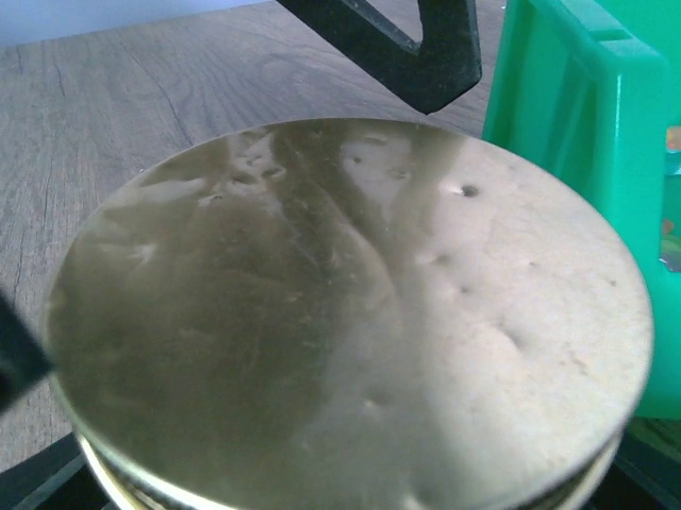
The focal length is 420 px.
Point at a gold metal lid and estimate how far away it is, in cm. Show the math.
Position in the image: (334, 312)
Edges: (46, 314), (650, 314)
Span in pixels = 650 - 46 = 604 px
True span ≈ 7.6 cm
Distance from the camera = focal length × true span / span in pixels = 420 × 7.6 / 604 = 5.3 cm
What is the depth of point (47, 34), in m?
0.463
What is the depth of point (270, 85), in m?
0.296
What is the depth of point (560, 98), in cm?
10.2
